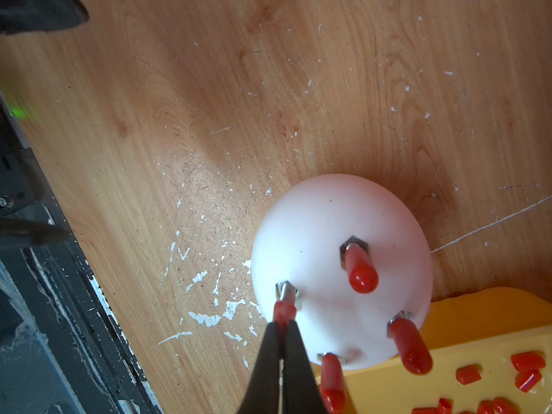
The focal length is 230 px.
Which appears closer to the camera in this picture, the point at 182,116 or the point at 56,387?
the point at 182,116

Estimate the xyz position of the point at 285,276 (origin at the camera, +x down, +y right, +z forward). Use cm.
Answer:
(3.4, 0.5, 12.3)

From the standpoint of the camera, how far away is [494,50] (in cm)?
17.4

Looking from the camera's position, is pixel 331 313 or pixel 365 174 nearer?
pixel 331 313

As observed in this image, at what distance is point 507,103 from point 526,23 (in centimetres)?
5.4

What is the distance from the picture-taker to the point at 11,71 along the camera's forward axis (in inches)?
9.90

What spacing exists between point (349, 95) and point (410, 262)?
14.2cm

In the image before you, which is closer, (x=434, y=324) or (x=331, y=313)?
(x=331, y=313)

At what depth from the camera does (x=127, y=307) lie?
288mm

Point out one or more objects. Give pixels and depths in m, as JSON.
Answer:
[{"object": "red sleeve", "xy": [363, 273], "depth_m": 0.088}, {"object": "white dome", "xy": [316, 229], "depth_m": 0.122}, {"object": "yellow tray", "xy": [495, 308], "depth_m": 0.179}]

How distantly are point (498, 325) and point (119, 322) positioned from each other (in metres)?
0.38

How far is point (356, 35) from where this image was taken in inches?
7.42

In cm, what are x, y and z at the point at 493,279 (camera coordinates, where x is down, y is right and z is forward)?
(6.2, 20.1, 20.9)

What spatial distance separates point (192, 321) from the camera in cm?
27.6

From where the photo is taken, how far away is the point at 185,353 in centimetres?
28.8

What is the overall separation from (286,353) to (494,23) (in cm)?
26.0

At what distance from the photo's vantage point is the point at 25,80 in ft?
0.82

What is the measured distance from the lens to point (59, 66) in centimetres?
24.1
